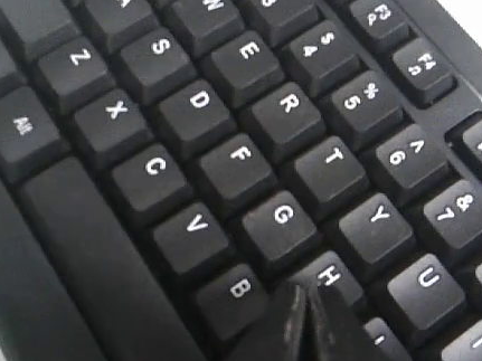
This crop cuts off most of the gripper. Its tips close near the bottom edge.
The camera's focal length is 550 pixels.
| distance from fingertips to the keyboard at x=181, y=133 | 0.062 metres. |
